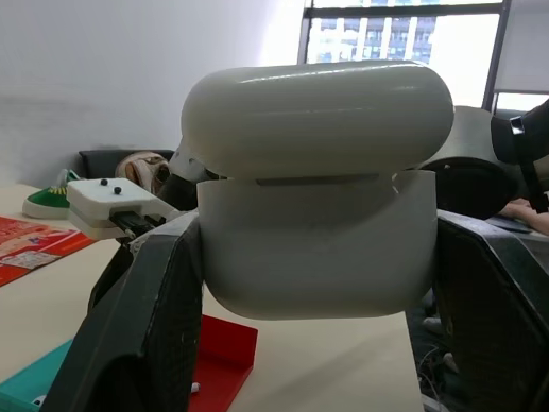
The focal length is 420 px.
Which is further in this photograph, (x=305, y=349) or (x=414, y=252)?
(x=305, y=349)

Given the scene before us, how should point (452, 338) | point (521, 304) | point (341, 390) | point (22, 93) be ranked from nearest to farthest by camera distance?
1. point (521, 304)
2. point (452, 338)
3. point (341, 390)
4. point (22, 93)

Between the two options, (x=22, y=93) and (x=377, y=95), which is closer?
(x=377, y=95)

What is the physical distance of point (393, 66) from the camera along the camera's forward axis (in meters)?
0.076

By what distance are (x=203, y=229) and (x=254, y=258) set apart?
13 millimetres

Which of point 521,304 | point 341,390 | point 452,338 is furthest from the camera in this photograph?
point 341,390

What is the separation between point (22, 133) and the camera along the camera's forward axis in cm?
90.7

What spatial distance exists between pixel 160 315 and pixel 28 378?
29.3 cm

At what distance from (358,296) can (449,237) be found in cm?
2.3

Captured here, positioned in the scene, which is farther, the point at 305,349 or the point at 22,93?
the point at 22,93

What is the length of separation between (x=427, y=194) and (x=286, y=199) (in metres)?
0.029

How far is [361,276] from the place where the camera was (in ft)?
0.278

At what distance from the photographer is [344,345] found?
0.399 m

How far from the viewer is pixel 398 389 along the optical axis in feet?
1.119

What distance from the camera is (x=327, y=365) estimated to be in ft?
1.184

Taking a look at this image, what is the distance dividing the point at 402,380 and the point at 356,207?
1.047 ft

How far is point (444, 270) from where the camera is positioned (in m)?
0.088

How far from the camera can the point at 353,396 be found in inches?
12.76

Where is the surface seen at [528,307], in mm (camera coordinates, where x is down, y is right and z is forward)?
(15, 38, 62)

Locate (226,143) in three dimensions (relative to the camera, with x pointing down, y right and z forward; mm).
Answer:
(-11, -9, 75)

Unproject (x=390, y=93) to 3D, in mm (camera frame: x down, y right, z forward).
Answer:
(-20, 20, 73)

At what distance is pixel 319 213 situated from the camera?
0.282ft

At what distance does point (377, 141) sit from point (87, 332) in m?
0.057
